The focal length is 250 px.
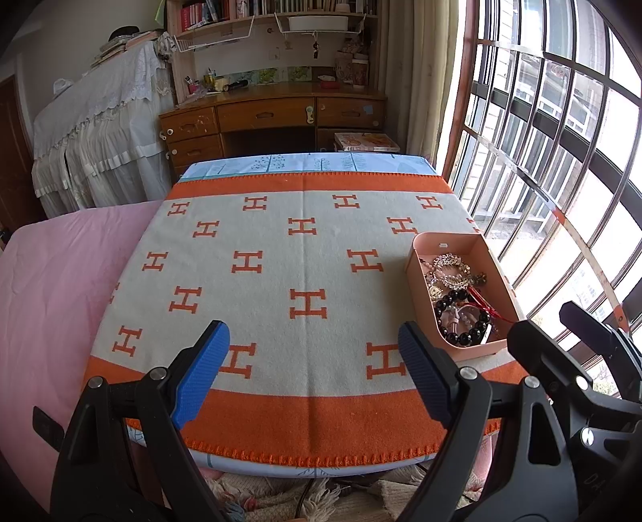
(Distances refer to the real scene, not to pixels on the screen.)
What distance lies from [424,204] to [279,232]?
29.1 centimetres

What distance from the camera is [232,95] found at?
43.44 inches

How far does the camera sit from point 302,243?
38.4 centimetres

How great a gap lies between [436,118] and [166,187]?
1.495 m

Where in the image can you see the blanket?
(304, 281)

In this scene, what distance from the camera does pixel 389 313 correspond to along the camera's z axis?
0.969ft

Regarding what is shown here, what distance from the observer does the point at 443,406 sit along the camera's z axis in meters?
0.060

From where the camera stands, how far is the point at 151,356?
0.808 ft

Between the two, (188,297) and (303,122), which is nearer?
(188,297)

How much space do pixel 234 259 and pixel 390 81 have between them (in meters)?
1.162

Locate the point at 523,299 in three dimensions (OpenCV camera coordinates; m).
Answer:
(0.664, 0.154, 0.562)

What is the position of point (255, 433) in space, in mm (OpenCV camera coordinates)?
(-60, 187, 196)

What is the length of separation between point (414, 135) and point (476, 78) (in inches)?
15.86

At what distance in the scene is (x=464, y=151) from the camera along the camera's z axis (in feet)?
2.767

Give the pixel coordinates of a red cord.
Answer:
[487, 305]

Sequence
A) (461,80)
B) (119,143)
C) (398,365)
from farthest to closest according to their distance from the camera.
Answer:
(119,143)
(461,80)
(398,365)

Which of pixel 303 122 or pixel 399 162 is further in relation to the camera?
pixel 303 122

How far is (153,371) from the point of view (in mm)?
67

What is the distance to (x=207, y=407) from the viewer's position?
0.694 ft
